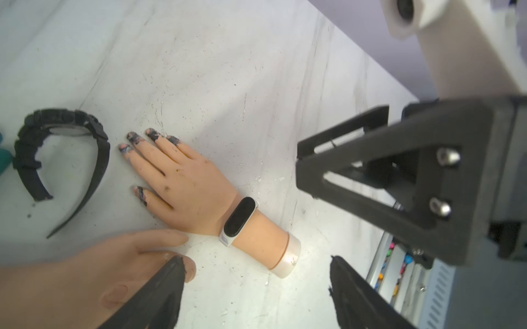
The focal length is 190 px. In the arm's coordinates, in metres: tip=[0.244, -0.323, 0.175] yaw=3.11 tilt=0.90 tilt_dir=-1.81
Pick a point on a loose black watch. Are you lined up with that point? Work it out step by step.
Loose black watch: pixel (58, 117)
Spot straight below the gripper: (229, 254)
Offset right in the image: about -0.192 m
Offset up in the image: about 0.129 m
Image right, in the arm's axes = (cos(yaw), sin(yaw)) = (cos(3.11), sin(3.11)) = (-1.000, 0.032)
Image up, in the arm's axes = (-sin(yaw), cos(yaw)) = (-0.032, -1.000)
Move = offset right * image right + offset up * image up = -0.192 * (-1.000, 0.032) + 0.129 * (-0.032, -1.000) = (0.188, -0.135) m
New position = tip + move = (0.244, -0.323) + (0.188, -0.135) = (0.432, -0.458) m
Distance to move = sqrt(0.188^2 + (-0.135)^2) = 0.231 m
Lined up (within 0.02 m)? 0.231 >= 0.02, so no
